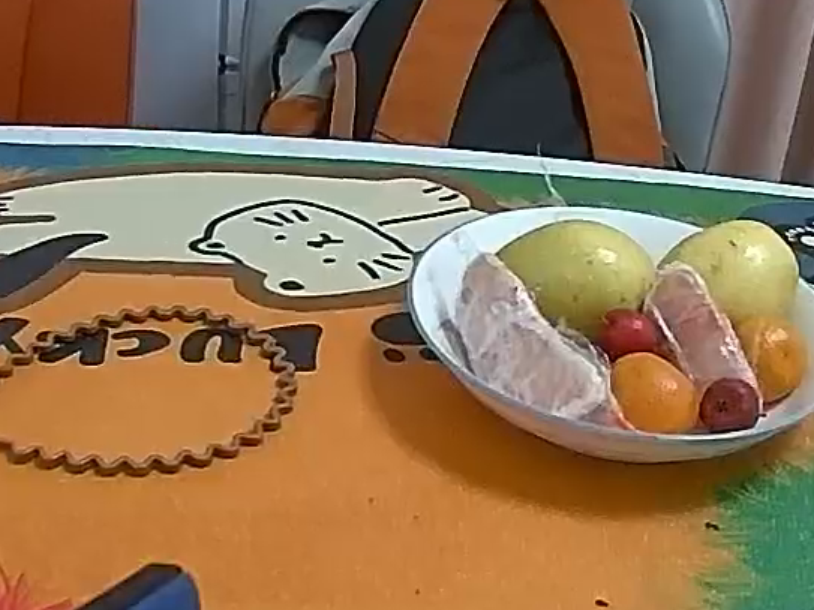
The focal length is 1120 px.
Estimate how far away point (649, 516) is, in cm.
45.1
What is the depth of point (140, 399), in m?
0.466
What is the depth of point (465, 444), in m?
0.474
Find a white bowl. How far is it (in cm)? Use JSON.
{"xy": [436, 273], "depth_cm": 53.2}
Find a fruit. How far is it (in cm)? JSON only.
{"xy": [579, 266], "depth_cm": 50.6}
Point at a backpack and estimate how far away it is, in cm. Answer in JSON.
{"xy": [429, 56], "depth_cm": 97.0}
